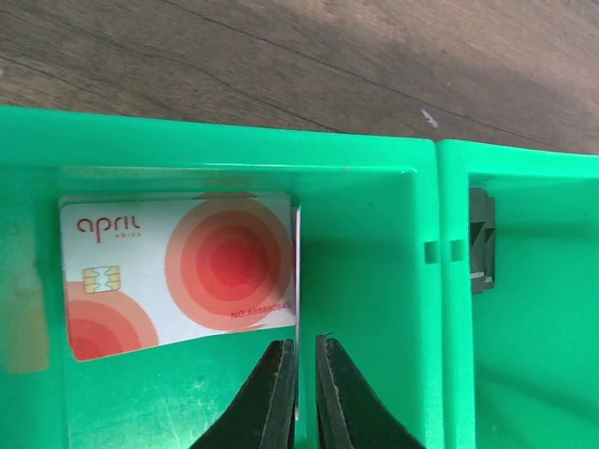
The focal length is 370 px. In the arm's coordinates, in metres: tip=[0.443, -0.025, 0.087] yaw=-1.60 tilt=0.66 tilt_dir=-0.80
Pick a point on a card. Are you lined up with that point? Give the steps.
Card: pixel (163, 271)
Going straight down, the gripper lands at: (233, 315)
Gap right in the image ≈ -0.027 m
Gap up in the image ≈ 0.020 m
Image right, in the arm's axes = (cos(yaw), sin(yaw)) = (cos(-1.60), sin(-1.60)) = (-0.029, -1.000)
Image up, in the arm's axes = (-sin(yaw), cos(yaw)) = (1.000, -0.029)
Move = gap right * image right + gap up * image up = -0.027 * (-0.029, -1.000) + 0.020 * (1.000, -0.029) = (0.021, 0.026) m
Goal = tip + move = (0.443, -0.025) + (0.021, 0.026) = (0.464, 0.001) m
Distance to move = sqrt(0.021^2 + 0.026^2) = 0.033 m
Lined up (within 0.02 m)? 0.033 >= 0.02, so no
